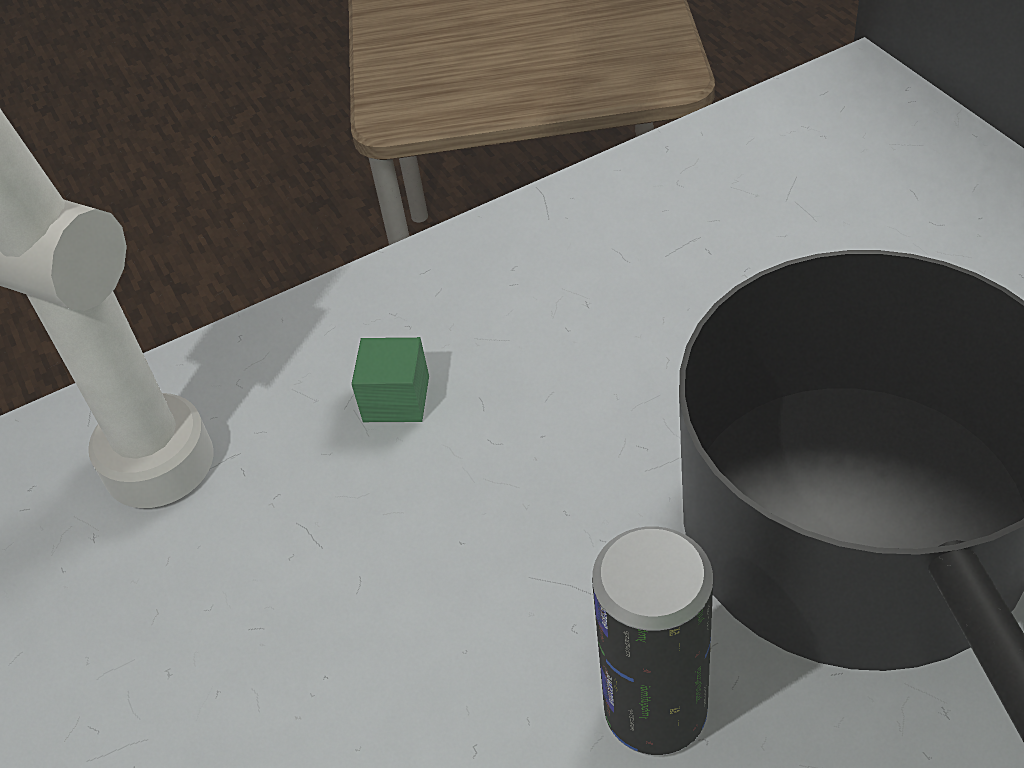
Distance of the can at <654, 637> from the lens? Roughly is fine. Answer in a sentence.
I'd estimate 0.53 m.
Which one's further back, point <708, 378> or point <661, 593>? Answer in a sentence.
That's point <708, 378>.
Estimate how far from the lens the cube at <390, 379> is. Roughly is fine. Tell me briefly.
0.76 m, roughly.
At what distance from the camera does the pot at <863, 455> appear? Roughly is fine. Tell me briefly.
Approximately 0.73 m.
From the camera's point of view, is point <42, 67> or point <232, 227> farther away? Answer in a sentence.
Point <42, 67> is further away.
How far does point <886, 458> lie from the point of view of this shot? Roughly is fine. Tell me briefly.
0.73 m.
